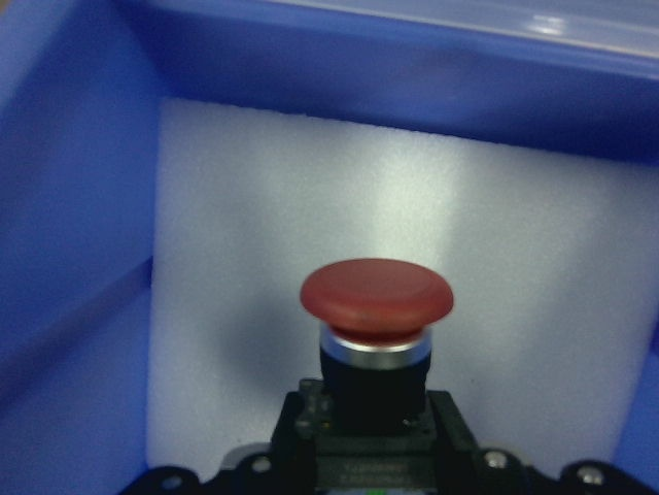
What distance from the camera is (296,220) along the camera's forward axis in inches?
6.31

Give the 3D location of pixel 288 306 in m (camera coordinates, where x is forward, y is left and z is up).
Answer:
(0.168, 0.015, -0.021)

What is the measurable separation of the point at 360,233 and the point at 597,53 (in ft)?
0.273

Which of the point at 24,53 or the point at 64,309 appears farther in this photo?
the point at 64,309

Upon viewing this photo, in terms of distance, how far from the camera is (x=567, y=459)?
180 millimetres

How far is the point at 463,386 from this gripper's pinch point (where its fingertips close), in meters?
0.039

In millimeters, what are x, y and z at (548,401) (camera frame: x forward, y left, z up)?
(175, -79, -56)

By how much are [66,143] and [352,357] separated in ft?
0.279

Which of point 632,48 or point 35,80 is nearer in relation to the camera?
point 35,80

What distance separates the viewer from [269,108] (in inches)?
6.01

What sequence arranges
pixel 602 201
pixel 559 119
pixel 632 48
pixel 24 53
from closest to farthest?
pixel 24 53 → pixel 632 48 → pixel 559 119 → pixel 602 201

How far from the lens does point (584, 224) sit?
0.527ft

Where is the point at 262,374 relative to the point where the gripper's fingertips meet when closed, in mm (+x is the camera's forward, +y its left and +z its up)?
(12, 37, 12)

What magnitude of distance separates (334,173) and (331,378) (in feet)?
0.214

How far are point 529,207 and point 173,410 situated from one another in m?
0.144

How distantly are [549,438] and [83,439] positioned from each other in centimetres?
15.8

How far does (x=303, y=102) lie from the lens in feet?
0.482

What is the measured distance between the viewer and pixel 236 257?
6.41 inches

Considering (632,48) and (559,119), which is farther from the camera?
(559,119)

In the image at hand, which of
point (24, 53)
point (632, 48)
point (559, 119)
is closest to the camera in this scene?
point (24, 53)

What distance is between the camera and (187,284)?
16.4 centimetres

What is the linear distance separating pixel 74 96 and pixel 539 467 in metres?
0.194

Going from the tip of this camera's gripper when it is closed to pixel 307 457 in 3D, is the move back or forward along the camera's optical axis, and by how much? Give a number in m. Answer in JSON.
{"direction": "back", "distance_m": 0.042}

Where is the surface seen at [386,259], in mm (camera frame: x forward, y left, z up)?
(154, -18, -4)

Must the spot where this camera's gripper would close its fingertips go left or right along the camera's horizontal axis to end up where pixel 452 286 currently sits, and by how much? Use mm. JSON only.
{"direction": "right", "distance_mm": 30}

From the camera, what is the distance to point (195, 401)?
174 millimetres

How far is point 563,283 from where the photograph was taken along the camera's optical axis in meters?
0.165
